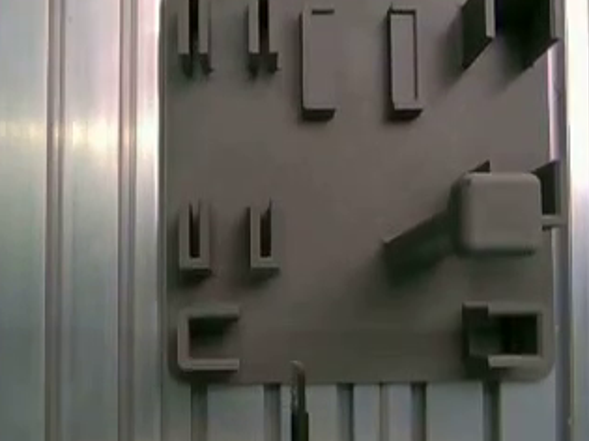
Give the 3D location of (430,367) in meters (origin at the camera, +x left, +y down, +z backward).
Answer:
(-0.073, 0.078, -0.395)

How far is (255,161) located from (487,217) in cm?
16.7

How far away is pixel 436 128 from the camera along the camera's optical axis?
0.413 metres

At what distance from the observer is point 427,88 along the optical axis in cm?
41.5

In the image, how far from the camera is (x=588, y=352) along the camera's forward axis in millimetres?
406

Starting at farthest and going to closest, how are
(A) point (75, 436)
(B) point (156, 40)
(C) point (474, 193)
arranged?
(B) point (156, 40) > (A) point (75, 436) > (C) point (474, 193)

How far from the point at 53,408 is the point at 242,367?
0.104 metres

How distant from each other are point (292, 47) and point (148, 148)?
94 mm

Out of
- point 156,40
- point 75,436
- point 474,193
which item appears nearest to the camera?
point 474,193

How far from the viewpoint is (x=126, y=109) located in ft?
1.340

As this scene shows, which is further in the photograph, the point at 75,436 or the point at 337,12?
the point at 337,12

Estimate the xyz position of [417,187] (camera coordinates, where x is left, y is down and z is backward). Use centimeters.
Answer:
(-6.6, -1.7, -40.7)

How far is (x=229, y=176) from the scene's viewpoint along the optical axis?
401mm

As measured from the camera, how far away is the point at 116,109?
408 mm

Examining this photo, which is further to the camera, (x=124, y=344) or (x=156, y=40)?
(x=156, y=40)

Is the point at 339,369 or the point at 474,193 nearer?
the point at 474,193

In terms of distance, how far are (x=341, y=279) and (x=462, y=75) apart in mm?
129

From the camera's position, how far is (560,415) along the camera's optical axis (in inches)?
15.73

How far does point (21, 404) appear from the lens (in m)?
0.381

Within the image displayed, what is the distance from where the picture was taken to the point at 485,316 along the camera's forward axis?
1.245 ft

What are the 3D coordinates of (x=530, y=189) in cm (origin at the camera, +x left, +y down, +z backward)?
(-8.2, -1.0, -26.8)

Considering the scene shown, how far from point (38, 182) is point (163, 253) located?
78mm

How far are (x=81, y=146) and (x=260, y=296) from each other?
0.127 metres
